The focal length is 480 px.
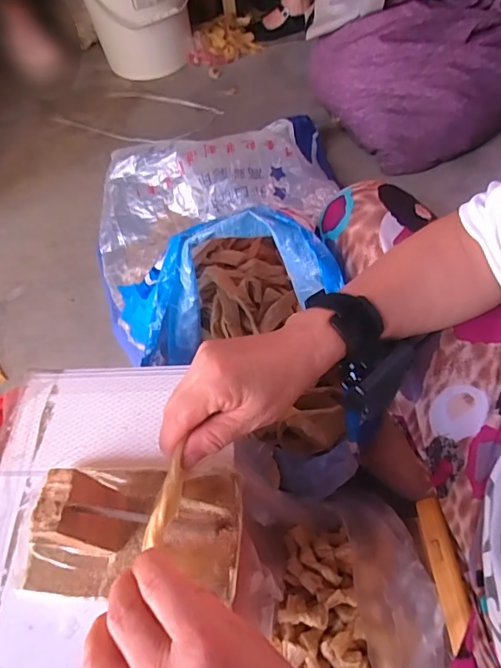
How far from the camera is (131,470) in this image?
366 millimetres

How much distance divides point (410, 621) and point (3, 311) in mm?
884

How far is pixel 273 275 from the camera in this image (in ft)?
2.440

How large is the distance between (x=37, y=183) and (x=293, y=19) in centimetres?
84.2

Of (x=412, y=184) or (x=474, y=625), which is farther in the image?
(x=412, y=184)

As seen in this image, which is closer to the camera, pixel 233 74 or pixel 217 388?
pixel 217 388

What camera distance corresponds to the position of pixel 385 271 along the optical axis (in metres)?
0.372

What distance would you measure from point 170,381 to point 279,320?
0.320 m

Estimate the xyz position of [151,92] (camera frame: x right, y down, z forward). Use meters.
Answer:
(-0.270, -0.665, 1.363)

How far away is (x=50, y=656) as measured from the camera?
321 mm

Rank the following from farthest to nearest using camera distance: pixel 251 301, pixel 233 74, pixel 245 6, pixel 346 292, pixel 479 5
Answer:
pixel 245 6, pixel 233 74, pixel 479 5, pixel 251 301, pixel 346 292

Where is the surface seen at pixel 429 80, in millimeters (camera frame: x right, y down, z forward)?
(372, -528, 997)

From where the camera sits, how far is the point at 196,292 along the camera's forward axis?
499 mm

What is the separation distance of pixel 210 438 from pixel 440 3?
1116 millimetres

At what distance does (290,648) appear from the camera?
527 mm

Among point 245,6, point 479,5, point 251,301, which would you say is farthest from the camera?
point 245,6

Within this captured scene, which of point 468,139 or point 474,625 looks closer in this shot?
point 474,625

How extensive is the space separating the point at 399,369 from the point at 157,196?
74.8 cm

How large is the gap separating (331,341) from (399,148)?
0.843 meters

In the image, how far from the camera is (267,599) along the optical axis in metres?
0.514

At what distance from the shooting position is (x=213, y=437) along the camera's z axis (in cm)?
31.8

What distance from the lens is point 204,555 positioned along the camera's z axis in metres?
0.326

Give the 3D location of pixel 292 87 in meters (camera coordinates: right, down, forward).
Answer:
(0.115, -0.664, 1.316)
